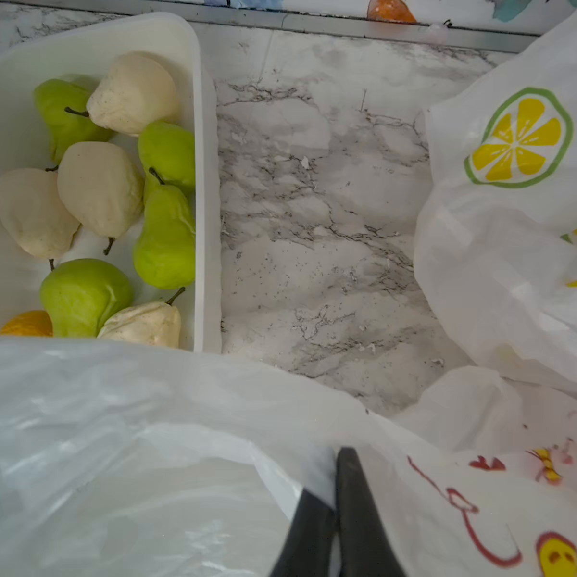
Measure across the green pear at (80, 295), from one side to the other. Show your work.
Real size ≈ 6.3 cm
Opposite edges: (55, 268), (105, 322)
Apparent size = √((105 − 55)² + (322 − 268)²) = 74 px
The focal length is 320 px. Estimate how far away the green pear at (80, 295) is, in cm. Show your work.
Distance from the camera = focal length × real size ÷ apparent size = 320 × 6.3 ÷ 74 = 27.2 cm
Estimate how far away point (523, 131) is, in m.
0.222
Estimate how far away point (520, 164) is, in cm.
22.8
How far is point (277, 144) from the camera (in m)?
0.352
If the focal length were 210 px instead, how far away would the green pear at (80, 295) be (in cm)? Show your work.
Distance from the camera = focal length × real size ÷ apparent size = 210 × 6.3 ÷ 74 = 17.9 cm
